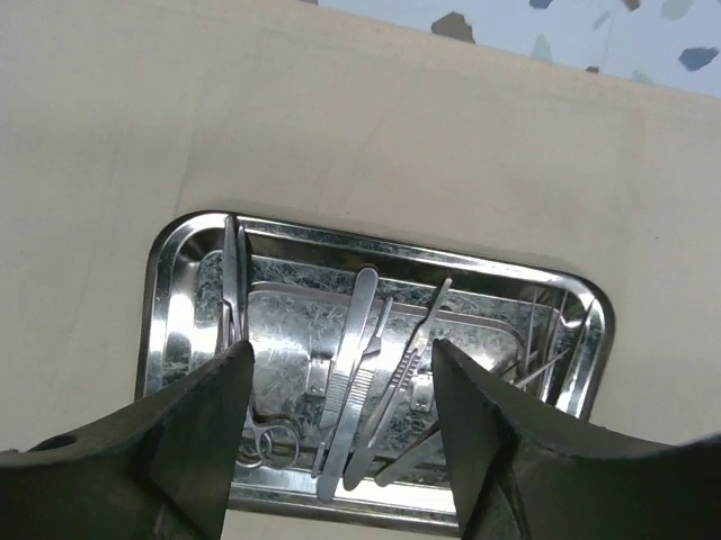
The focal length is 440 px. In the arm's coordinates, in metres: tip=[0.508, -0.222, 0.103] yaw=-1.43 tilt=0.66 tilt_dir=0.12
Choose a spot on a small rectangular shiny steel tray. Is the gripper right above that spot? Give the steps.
Small rectangular shiny steel tray: at (389, 250)
Where the gripper would land: (346, 290)
Gap right in the picture ≈ 0.022 m
Gap up in the picture ≈ 0.022 m
Picture right, in the arm's axes = (cos(yaw), sin(yaw)) = (cos(-1.43), sin(-1.43)) = (0.140, -0.990)
Picture up, in the arm's axes = (-sin(yaw), cos(yaw)) = (0.990, 0.140)
Move = gap right × picture right + gap up × picture up = 0.022 × (0.140, -0.990) + 0.022 × (0.990, 0.140) = (0.025, -0.019) m
New position = tip + move = (0.508, -0.222) + (0.025, -0.019) = (0.533, -0.241) m
Length of the move = √(0.025² + (-0.019)²) = 0.031 m
Lined up (within 0.02 m)? 0.031 ≥ 0.02, so no
